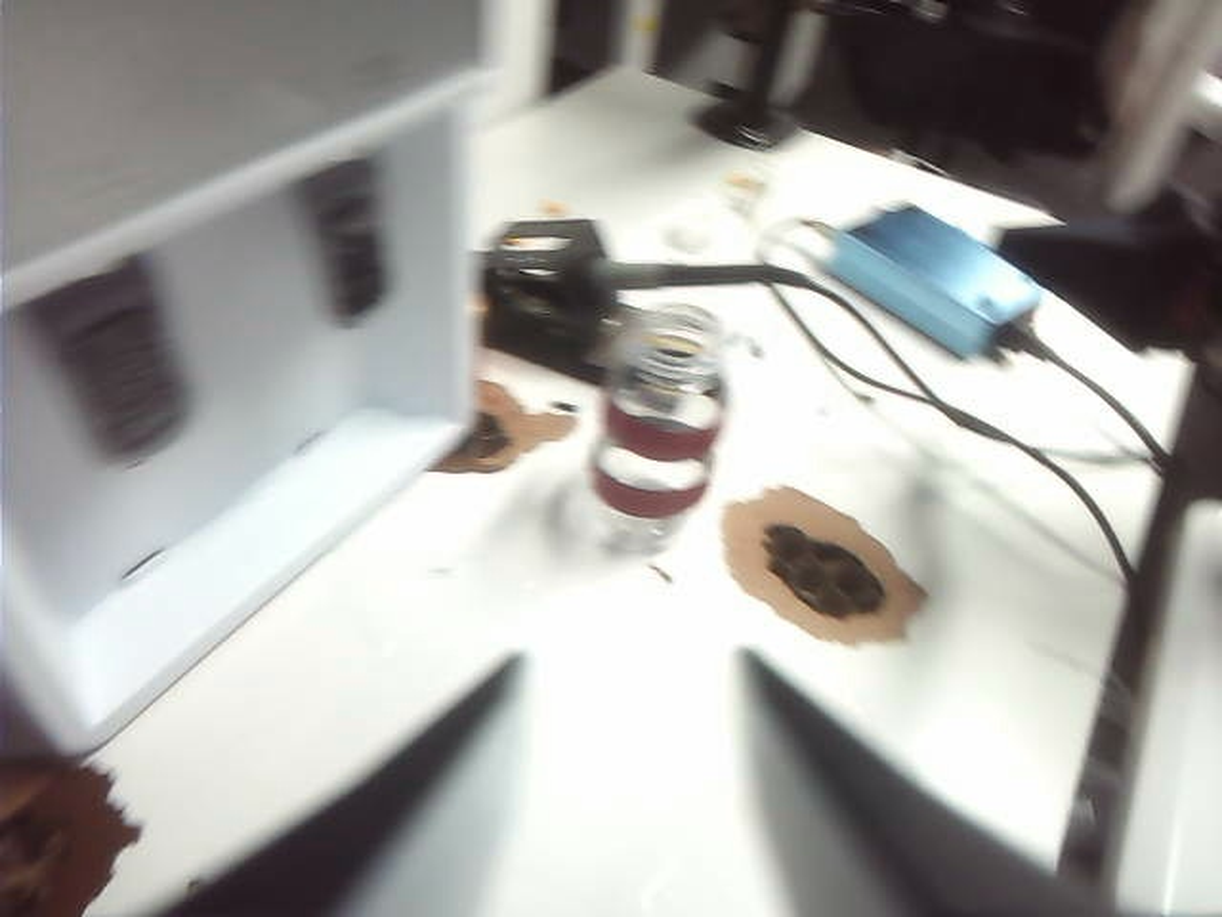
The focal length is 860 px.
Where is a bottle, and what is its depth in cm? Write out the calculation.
Position in the image: (663, 392)
Edges: (605, 419), (716, 437)
Size in the image = sqrt((716 - 605)^2 + (437 - 419)^2) = 112 px
Actual size: about 5.4 cm
Distance from the camera = focal length * actual size / size in the image = 860 * 5.4 / 112 = 41.5 cm
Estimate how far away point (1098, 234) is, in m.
0.381
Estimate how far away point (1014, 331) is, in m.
0.598
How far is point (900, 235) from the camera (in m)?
0.646
